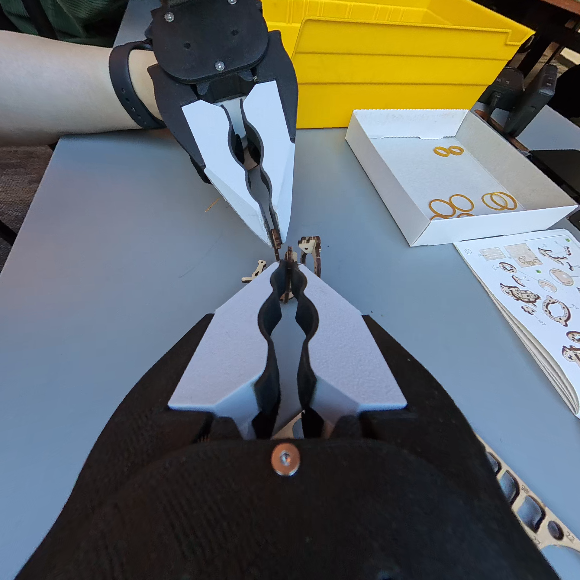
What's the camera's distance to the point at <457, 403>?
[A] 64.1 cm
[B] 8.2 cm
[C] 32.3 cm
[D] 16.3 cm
D

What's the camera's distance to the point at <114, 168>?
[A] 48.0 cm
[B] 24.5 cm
B

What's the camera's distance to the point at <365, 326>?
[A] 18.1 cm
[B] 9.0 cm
B

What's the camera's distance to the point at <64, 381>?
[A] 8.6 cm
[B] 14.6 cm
B

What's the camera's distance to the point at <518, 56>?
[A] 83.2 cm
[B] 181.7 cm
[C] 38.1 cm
B

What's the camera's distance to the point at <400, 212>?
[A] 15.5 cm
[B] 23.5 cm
B

